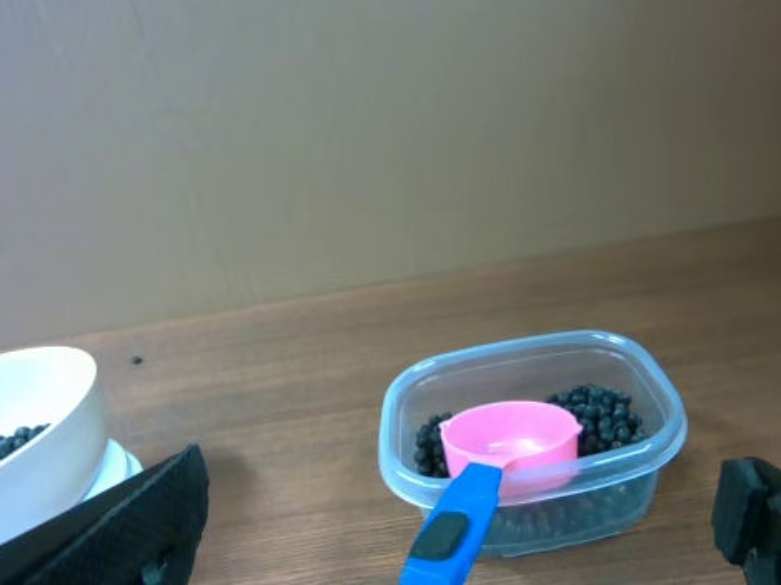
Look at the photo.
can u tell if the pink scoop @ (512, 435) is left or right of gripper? right
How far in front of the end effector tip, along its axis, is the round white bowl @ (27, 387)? 0.242 m
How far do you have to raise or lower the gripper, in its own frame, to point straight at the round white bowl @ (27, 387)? 0.154 m down
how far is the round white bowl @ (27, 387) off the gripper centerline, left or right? 0.318 m left
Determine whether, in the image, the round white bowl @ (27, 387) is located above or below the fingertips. above
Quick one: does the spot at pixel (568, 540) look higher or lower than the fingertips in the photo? lower
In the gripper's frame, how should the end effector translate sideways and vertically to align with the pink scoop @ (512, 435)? 0.022 m right and 0.135 m down
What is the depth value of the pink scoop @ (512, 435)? 0.307 m
